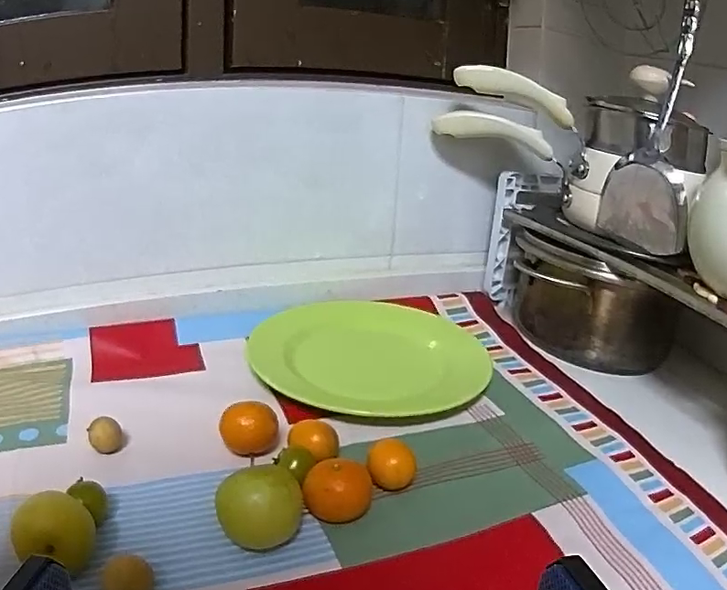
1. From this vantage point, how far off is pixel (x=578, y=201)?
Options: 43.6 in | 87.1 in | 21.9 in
21.9 in
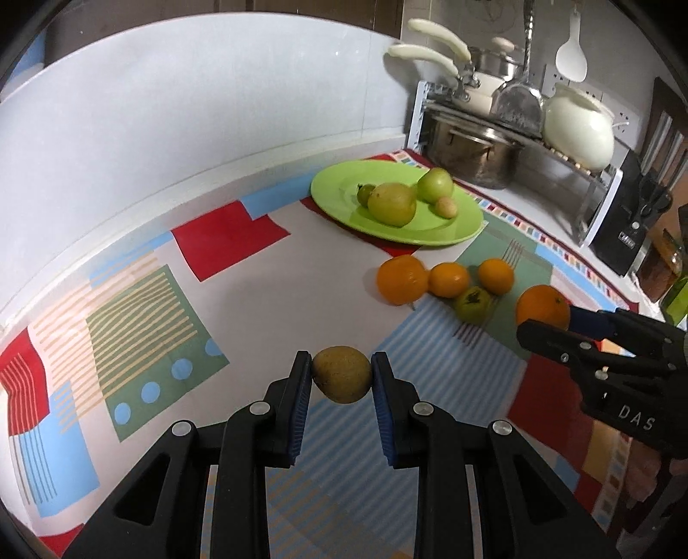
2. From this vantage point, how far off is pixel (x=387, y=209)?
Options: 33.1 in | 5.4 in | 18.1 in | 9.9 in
9.9 in
